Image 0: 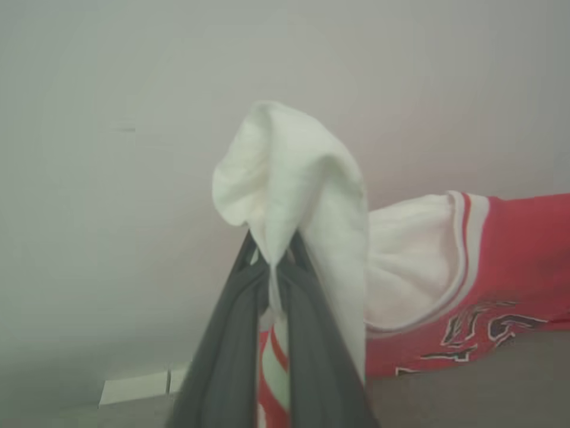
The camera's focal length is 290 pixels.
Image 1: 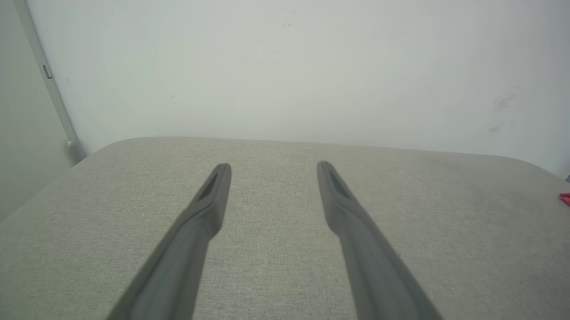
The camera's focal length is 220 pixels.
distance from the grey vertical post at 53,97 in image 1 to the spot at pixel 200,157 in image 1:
22.1 in
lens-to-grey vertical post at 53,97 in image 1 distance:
23.7 in
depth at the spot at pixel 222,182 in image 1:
3.7 in
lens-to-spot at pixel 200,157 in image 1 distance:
16.5 in
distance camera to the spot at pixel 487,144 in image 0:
11.8 in
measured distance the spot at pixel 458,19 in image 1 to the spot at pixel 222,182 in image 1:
30.7 in
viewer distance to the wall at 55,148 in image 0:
9.7 in
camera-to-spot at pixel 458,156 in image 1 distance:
20.7 in
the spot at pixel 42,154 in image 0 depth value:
9.8 in
